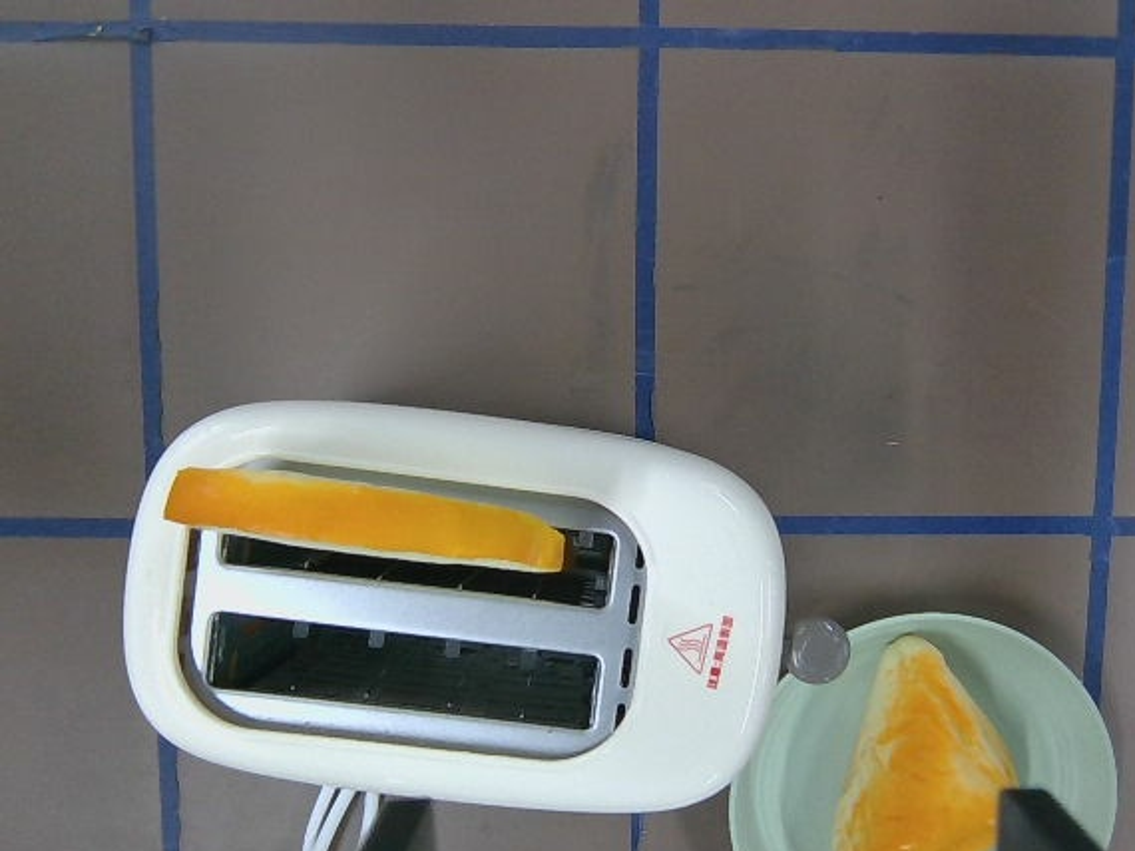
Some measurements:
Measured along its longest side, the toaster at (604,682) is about twenty-two centimetres.
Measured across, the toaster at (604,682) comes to thirteen centimetres.
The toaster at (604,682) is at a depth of thirty-one centimetres.
